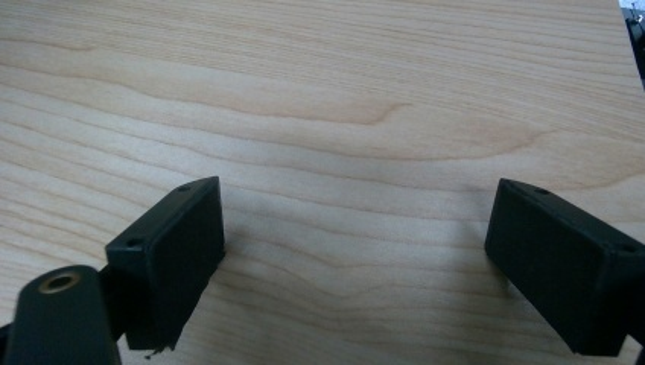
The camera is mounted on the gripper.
**Question:** Is it pixel (336, 224) or pixel (192, 90) that's closer to the camera?
(a) pixel (336, 224) (b) pixel (192, 90)
**Answer:** a

**Question:** Is pixel (426, 228) more remote from the camera than pixel (510, 228)?
(a) No (b) Yes
**Answer:** b

**Question:** Which one is closer to the lens, pixel (63, 17) or pixel (37, 247), in this image?
(a) pixel (63, 17) (b) pixel (37, 247)
**Answer:** b

**Question:** Is pixel (104, 192) less than 6 inches away from where the picture was taken?
(a) Yes (b) No
**Answer:** a

